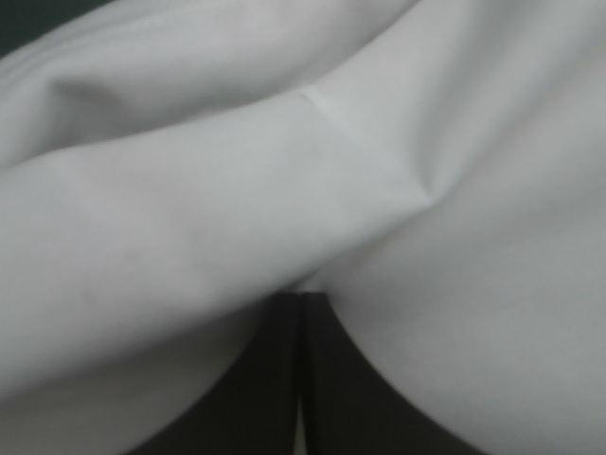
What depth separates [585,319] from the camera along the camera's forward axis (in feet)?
0.398

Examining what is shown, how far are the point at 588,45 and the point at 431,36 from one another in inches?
1.66

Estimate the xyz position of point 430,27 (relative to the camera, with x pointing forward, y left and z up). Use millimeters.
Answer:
(118, -33, 45)

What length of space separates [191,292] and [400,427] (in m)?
0.059

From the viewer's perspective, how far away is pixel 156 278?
10.6 cm

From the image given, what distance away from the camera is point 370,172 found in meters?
0.116

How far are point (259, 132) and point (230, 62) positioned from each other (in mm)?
18

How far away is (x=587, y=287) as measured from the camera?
0.122m

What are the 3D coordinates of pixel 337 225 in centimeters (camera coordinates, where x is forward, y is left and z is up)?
(11.4, -0.9, -0.5)

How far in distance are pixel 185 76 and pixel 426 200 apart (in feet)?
0.221

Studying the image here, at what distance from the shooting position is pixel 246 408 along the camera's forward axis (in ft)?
0.228

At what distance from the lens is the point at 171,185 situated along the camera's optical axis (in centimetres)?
11.0

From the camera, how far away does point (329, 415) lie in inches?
2.66

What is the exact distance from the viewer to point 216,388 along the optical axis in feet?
0.249

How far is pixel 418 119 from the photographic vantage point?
118 millimetres

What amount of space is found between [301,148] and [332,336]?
46mm

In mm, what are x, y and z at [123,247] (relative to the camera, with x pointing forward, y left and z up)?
(106, 39, -10)

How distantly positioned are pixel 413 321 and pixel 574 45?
0.271ft
